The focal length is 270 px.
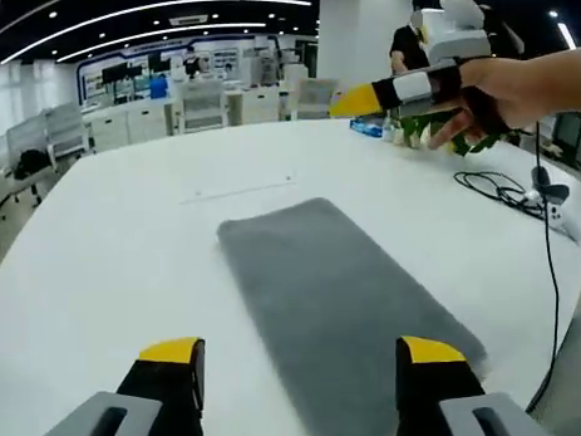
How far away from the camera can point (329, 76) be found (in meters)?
3.657

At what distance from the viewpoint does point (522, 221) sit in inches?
17.92

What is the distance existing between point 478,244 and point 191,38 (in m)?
6.902

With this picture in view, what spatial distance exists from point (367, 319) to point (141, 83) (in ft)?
21.005

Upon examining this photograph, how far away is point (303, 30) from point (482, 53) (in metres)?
6.491

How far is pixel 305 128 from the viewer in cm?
103.6

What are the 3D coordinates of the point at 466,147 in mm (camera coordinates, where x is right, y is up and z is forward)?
(506, 208, 632)

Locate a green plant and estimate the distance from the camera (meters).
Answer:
[477,140], 0.234 meters

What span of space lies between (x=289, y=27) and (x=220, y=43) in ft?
5.476

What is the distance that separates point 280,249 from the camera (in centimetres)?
38.4

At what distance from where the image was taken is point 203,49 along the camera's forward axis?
5.183m

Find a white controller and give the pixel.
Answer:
(552, 206)

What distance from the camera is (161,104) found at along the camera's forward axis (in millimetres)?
2275

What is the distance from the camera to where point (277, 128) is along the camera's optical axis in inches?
40.80

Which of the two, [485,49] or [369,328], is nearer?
[485,49]

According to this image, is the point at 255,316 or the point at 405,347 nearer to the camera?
the point at 405,347

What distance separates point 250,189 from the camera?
554mm

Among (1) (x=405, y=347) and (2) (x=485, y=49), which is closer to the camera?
(1) (x=405, y=347)

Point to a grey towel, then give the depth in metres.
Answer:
(333, 305), 0.295 metres

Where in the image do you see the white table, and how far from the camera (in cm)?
(95, 254), 35.5 cm

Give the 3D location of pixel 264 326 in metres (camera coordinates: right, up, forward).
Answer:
(-0.030, -0.116, 0.271)
